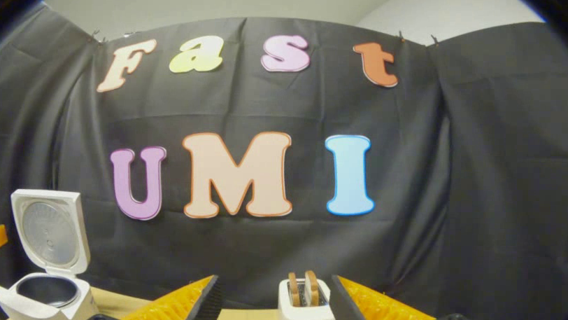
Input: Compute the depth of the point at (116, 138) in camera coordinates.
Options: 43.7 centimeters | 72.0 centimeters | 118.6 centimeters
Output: 72.0 centimeters
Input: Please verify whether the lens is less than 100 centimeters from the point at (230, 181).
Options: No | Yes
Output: Yes
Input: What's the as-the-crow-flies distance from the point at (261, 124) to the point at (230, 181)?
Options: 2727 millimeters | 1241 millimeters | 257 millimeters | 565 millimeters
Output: 257 millimeters
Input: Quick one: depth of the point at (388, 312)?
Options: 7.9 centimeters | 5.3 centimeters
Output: 7.9 centimeters
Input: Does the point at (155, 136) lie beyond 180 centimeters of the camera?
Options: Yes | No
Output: No
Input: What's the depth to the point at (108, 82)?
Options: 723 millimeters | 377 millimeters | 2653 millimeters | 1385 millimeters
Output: 723 millimeters
